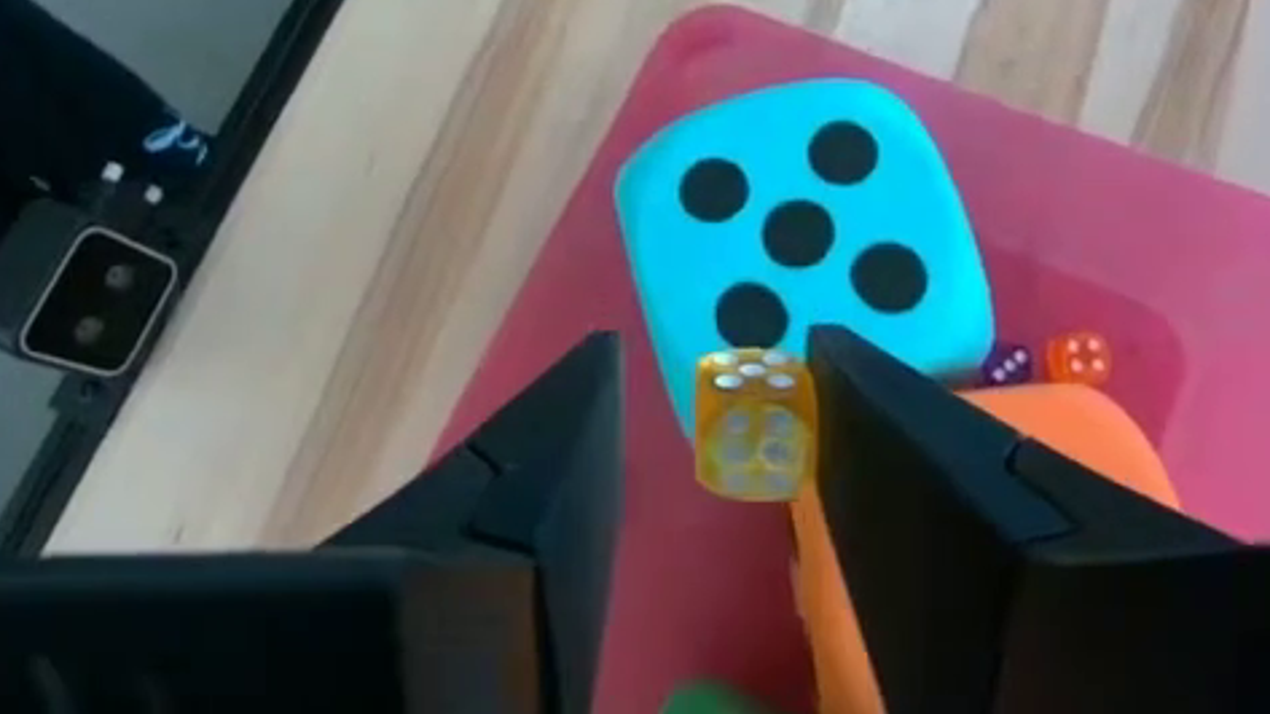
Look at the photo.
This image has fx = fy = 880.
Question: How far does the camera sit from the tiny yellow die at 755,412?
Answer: 10 cm.

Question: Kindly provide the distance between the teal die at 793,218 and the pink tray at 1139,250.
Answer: 14 cm.

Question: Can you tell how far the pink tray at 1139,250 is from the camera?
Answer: 28 cm.

